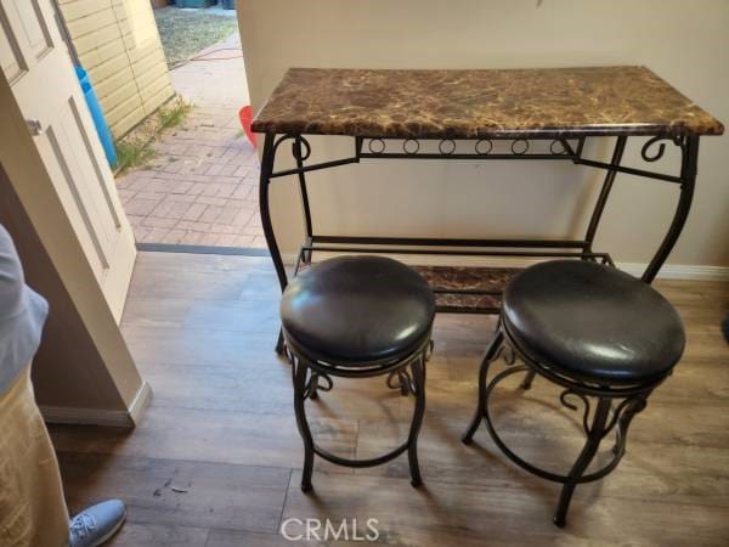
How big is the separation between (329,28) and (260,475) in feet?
4.94

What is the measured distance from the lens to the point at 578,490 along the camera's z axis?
131 cm

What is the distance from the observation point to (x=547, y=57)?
5.09 ft

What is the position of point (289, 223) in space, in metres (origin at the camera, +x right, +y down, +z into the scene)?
(-0.34, -0.23, 2.02)

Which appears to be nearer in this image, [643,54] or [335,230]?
[643,54]

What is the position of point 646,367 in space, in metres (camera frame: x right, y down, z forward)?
(0.60, 0.20, 0.93)

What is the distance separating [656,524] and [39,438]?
5.13 feet

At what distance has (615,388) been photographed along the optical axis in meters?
0.96

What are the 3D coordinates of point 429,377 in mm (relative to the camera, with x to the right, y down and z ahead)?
(247, 394, 1668)

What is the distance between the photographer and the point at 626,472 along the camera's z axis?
53.3 inches

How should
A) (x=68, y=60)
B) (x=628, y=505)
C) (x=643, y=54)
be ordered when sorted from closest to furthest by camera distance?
(x=628, y=505) → (x=643, y=54) → (x=68, y=60)

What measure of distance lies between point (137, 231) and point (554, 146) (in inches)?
86.0

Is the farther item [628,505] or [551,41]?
[551,41]

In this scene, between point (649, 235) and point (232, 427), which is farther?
point (649, 235)

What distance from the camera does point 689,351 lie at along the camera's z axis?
5.66 feet

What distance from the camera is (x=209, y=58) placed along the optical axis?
5414 millimetres

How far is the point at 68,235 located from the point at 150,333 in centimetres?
79

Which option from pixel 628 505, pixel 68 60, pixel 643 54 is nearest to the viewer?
pixel 628 505

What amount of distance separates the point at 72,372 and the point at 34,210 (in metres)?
0.56

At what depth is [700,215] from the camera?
1859 millimetres

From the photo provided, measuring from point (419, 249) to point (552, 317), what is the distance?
1024mm

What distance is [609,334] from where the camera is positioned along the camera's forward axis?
972 millimetres

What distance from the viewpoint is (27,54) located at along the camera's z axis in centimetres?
146
